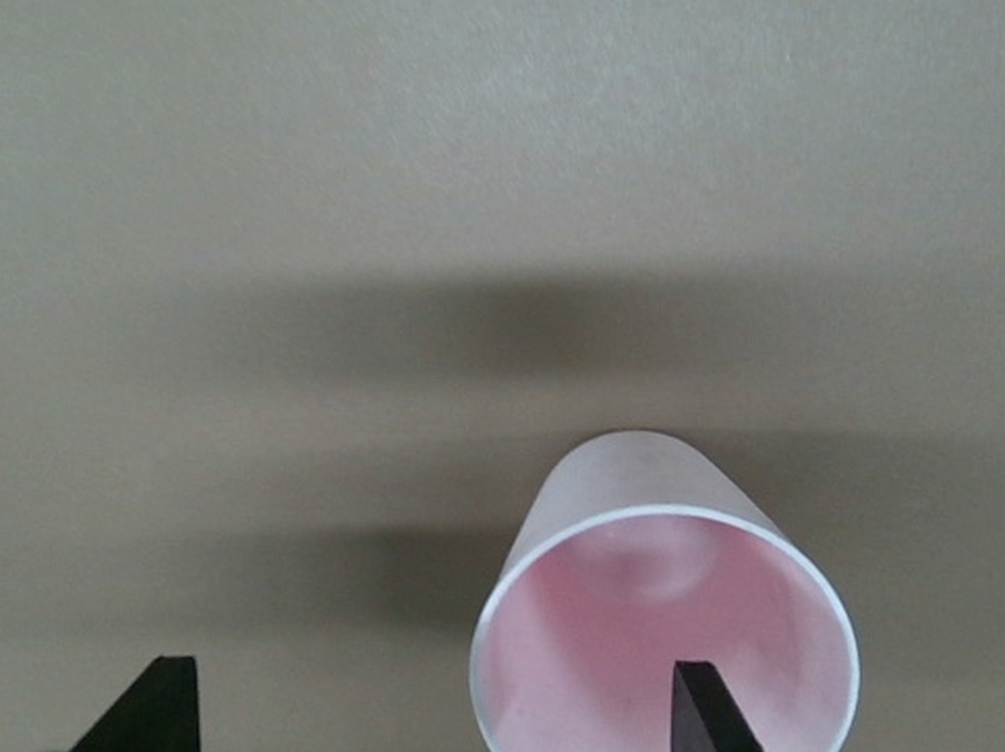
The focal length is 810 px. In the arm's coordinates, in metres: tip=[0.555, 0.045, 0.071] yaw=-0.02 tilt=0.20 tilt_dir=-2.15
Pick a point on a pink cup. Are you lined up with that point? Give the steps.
Pink cup: at (641, 568)
Going straight down, the gripper lands at: (482, 516)
Offset right in the image: about 0.047 m
Offset up in the image: about -0.016 m
Image right, in the arm's axes = (cos(yaw), sin(yaw)) = (cos(-0.02), sin(-0.02)) = (1.000, -0.020)
Image up, in the arm's axes = (-sin(yaw), cos(yaw)) = (0.020, 1.000)
Move = offset right * image right + offset up * image up = 0.047 * (1.000, -0.020) + (-0.016) * (0.020, 1.000) = (0.047, -0.017) m
Goal = tip + move = (0.555, 0.045) + (0.047, -0.017) = (0.602, 0.028) m
Length of the move = sqrt(0.047^2 + (-0.017)^2) = 0.050 m
Lined up (within 0.02 m)? 0.050 >= 0.02, so no
